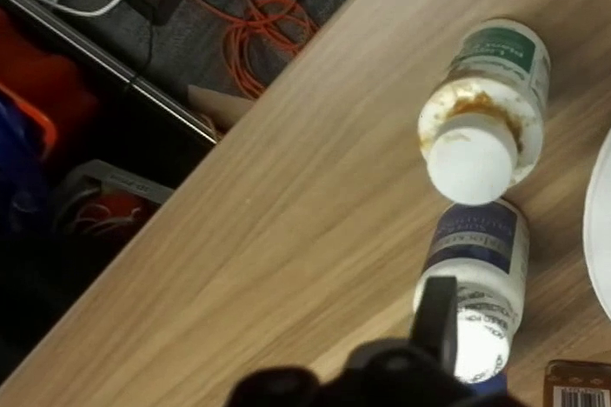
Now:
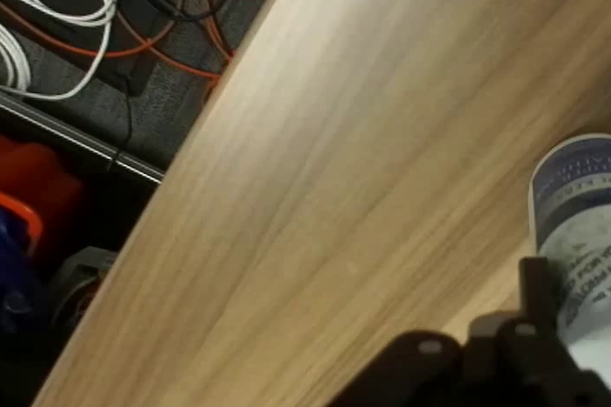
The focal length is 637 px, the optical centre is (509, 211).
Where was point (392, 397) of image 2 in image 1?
on the gripper
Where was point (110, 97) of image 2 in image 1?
[135, 22]
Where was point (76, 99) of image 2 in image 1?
[103, 18]
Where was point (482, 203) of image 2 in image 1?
[406, 240]
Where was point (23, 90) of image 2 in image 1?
[54, 1]
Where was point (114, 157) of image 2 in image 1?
[131, 81]
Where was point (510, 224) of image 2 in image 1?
[424, 258]
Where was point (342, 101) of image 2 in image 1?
[315, 157]
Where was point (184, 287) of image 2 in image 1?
[185, 259]
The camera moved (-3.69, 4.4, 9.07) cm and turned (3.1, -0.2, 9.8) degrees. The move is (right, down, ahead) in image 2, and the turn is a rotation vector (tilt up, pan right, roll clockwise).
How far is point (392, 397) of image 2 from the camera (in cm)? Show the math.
In image 1: it moves with the camera, so can't triangulate
Depth ~ 10.3 cm
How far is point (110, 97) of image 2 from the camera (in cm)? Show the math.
In image 1: (135, 22)
Lens distortion: small
Without the rotation = (135, 22) rotated by (-3.1, 0.2, -9.8) degrees = (119, 124)
Shift in y = 124 - 97 = 27 px
Pixels from centre = 124 - 211 = -87 px
Depth = (focal length * move down - pixels from centre * move ahead) / shift = (637 * 4.4 - (-87) * 9.07) / 27 = (2802.8 - (-789.09)) / 27 = 3591.89 / 27 = 133.0 cm
